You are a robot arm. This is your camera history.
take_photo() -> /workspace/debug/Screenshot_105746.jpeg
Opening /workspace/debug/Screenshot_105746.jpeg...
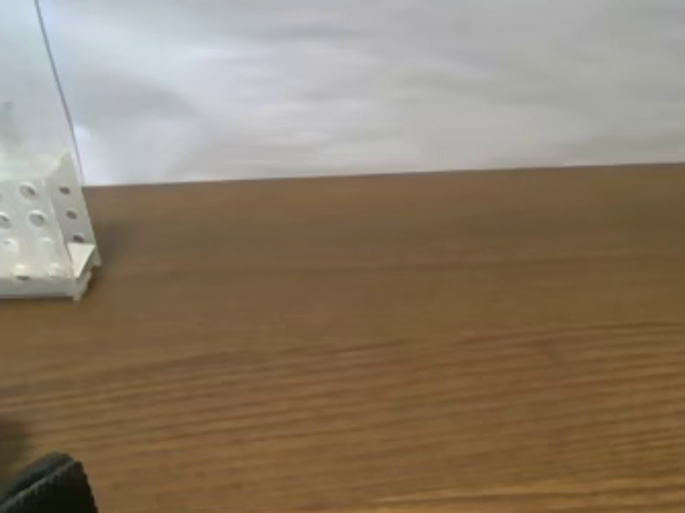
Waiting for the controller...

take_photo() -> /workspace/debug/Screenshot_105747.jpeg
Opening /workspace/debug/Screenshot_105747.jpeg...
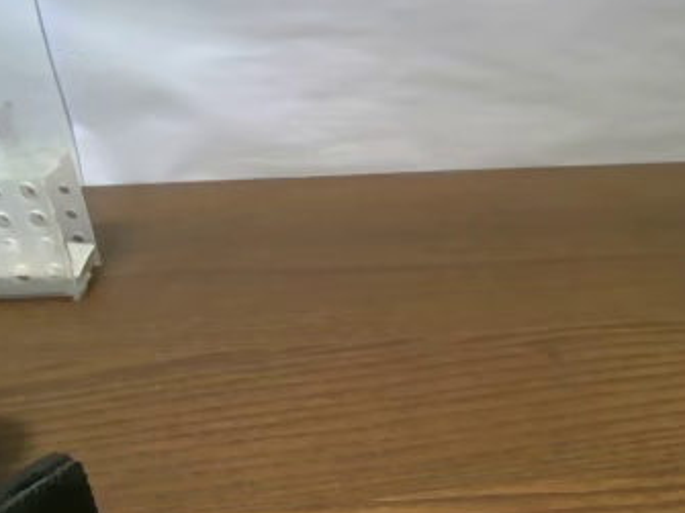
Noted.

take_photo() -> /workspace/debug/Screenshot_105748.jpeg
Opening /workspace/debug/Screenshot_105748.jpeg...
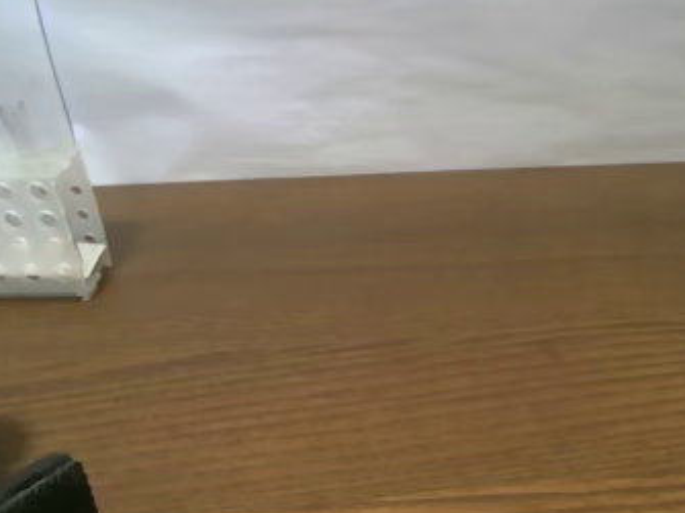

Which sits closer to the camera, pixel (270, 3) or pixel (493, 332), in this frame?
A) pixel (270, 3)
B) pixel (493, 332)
B)
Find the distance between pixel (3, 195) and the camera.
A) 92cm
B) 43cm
B)
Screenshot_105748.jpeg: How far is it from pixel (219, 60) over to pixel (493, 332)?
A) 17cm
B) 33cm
B)
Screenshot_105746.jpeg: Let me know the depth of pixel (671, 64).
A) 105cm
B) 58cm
B)
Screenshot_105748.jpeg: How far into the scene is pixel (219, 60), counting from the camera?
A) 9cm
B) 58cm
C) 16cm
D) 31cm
B)
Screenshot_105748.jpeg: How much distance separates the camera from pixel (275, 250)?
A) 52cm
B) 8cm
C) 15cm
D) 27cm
A)
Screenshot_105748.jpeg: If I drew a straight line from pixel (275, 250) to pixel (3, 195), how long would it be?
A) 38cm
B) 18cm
B)
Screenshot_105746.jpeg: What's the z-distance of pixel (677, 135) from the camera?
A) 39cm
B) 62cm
B)
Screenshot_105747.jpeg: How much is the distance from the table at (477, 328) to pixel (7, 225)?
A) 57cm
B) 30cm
B)
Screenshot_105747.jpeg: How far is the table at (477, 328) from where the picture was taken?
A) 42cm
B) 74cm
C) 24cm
A)
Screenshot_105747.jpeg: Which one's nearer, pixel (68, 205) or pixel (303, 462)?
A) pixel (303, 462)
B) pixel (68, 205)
A)
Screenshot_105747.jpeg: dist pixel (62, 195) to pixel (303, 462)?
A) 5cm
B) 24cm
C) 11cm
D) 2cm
B)
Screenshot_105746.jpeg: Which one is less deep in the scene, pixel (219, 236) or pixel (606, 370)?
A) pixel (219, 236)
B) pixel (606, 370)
B)
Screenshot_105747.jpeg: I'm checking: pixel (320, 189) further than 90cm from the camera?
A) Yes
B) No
B)
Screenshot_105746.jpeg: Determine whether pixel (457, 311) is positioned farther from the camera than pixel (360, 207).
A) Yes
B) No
B)
